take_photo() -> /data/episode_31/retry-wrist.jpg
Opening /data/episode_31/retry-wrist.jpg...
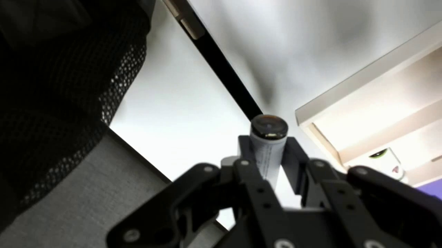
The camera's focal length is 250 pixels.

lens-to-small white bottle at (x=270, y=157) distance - 167 millimeters.
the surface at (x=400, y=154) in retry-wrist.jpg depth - 313 millimeters.
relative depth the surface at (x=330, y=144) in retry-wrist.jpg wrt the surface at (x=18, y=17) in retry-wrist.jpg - 177 millimeters.
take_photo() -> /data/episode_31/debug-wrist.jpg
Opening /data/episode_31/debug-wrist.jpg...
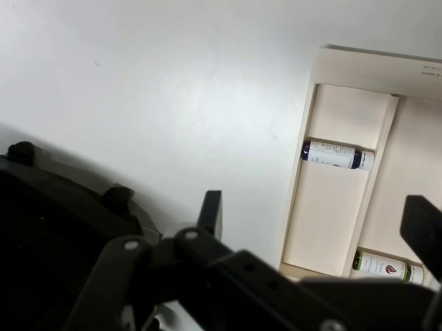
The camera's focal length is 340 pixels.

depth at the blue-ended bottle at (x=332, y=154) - 373 millimeters.
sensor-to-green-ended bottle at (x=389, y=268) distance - 390 millimeters.
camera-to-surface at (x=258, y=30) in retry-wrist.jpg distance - 230 millimeters.
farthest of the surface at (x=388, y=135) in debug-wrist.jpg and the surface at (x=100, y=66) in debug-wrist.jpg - The surface at (x=100, y=66) in debug-wrist.jpg.
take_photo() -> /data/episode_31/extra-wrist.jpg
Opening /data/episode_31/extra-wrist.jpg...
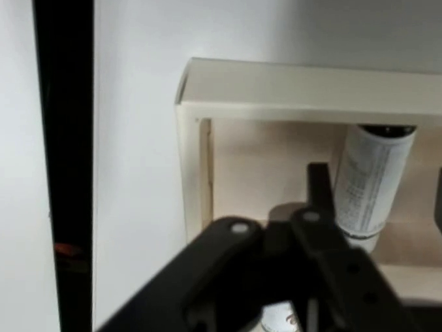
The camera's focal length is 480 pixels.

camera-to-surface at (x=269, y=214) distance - 220 millimeters.
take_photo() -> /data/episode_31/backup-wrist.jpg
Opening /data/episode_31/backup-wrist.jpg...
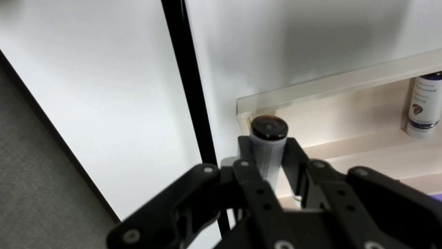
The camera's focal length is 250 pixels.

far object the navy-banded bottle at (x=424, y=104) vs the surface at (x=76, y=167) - The surface at (x=76, y=167).
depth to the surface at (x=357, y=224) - 79 millimeters.
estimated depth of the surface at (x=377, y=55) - 219 millimeters.
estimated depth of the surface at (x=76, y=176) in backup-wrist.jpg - 357 millimeters.
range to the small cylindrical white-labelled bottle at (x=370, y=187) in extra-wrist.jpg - 169 millimeters.
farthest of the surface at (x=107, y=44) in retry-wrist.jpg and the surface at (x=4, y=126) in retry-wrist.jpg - The surface at (x=107, y=44) in retry-wrist.jpg.
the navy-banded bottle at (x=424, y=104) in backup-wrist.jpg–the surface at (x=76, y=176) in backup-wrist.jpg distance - 417 millimeters.
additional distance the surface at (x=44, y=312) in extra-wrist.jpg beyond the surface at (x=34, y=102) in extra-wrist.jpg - 108 millimeters.
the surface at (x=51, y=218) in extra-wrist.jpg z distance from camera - 237 millimeters.
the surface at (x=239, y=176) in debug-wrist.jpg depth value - 442 millimeters.
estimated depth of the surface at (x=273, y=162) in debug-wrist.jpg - 421 millimeters.
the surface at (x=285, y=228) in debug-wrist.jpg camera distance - 426 millimeters.
